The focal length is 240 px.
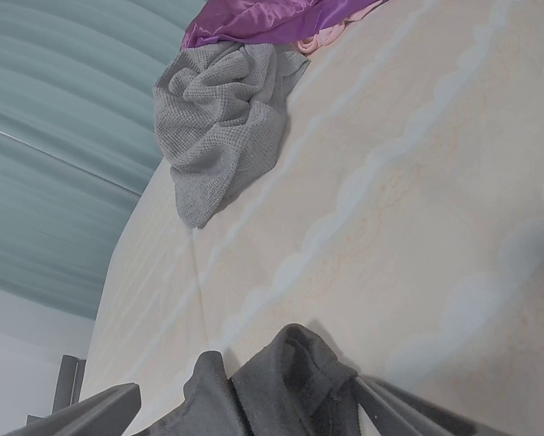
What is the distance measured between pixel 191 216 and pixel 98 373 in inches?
20.68

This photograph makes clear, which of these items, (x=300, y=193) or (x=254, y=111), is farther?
(x=254, y=111)

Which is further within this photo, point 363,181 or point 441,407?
point 363,181

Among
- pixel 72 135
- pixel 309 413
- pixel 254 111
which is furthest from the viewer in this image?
pixel 72 135

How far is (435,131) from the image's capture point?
0.11 m

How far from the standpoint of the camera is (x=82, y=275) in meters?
1.61

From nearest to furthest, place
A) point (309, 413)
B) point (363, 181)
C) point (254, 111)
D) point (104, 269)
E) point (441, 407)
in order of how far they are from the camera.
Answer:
point (441, 407), point (309, 413), point (363, 181), point (254, 111), point (104, 269)

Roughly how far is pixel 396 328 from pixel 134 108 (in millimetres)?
1513

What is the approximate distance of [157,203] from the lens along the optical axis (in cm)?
56.6

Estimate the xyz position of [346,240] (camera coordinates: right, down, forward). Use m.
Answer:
(0.037, 0.010, 0.116)

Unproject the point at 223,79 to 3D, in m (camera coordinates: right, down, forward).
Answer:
(-0.041, -0.132, 0.209)

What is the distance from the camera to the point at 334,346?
0.302ft

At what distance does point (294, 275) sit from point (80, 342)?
8.977ft

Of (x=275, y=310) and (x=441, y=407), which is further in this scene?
(x=275, y=310)

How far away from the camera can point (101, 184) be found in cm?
130.7

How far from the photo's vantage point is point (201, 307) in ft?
0.61

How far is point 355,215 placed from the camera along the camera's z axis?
120 mm

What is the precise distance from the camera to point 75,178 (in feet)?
4.00

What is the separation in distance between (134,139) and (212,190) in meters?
1.36

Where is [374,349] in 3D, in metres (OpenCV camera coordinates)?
(0.042, 0.049, 0.080)

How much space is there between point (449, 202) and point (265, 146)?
14.3 centimetres

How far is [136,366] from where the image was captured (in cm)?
23.7

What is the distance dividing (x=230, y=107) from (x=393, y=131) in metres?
0.14
